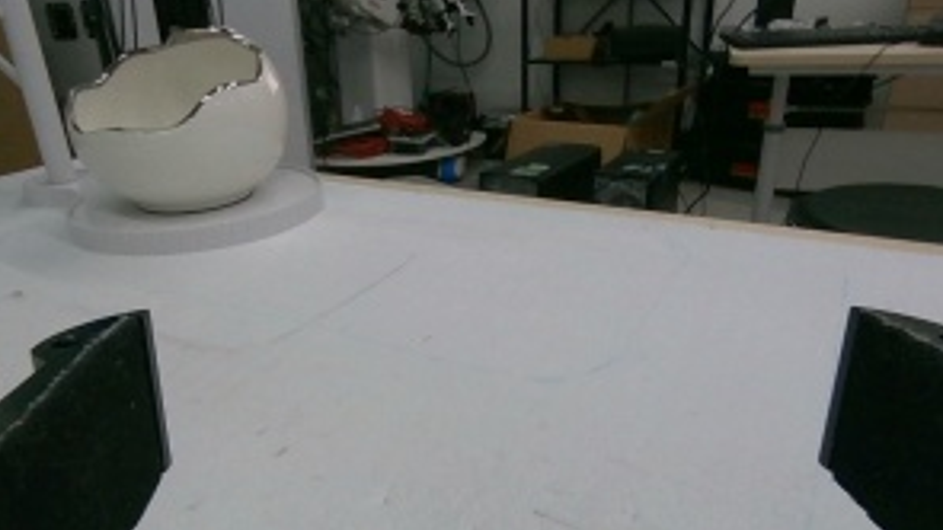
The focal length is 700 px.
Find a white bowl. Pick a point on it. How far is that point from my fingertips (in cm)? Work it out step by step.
Where the fingertips would meet: pixel (472, 349), depth ≈ 11.2 cm
White bowl: pixel (196, 145), depth ≈ 39.7 cm
Forward = object depth - fingertip depth = 39.7 - 11.2 = 28.5 cm
Right of the fingertips ≈ -13.5 cm
Down from the fingertips ≈ -10.0 cm
Total distance = √(forward² + right² + down²) = √(28.5² + (-13.5)² + (-10.0)²) = 33.1 cm
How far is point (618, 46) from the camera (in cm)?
278.4
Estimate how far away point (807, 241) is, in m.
0.36
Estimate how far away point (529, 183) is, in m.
1.63
